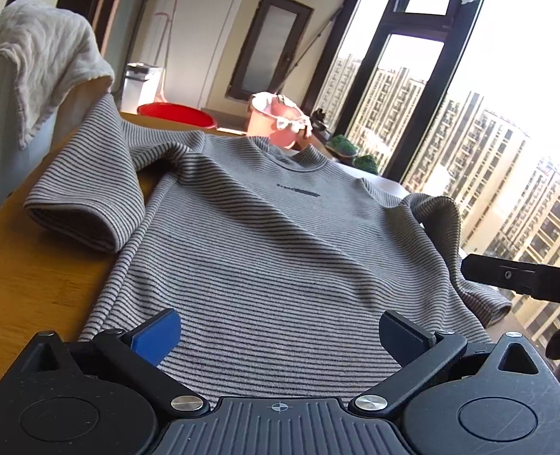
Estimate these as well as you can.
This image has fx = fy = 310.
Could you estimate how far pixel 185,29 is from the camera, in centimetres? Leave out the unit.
196.5

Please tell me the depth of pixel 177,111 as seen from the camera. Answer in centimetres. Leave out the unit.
128.9

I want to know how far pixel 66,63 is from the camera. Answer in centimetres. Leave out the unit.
27.2

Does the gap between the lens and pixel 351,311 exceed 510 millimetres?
no

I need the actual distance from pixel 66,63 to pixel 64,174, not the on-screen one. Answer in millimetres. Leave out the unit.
204

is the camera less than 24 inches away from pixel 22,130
yes

